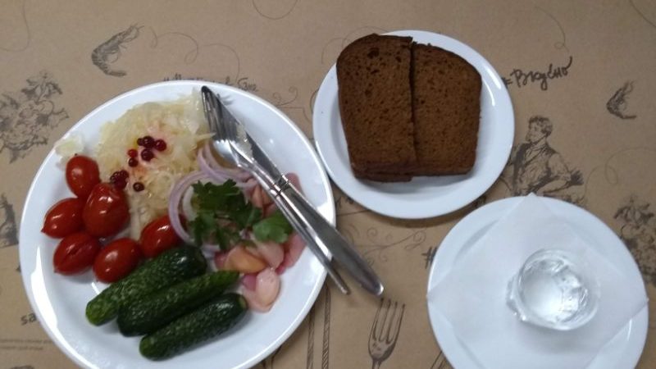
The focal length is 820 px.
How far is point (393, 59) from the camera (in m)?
0.672
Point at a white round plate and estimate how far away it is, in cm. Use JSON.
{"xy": [431, 186], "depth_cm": 67.5}
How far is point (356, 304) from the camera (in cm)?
65.6
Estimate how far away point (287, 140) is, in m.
0.674
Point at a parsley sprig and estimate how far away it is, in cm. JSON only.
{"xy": [231, 216], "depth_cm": 64.5}
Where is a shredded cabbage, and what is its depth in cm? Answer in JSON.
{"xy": [164, 163], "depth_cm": 65.8}
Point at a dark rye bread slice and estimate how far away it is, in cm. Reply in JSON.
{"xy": [376, 105], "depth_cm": 66.6}
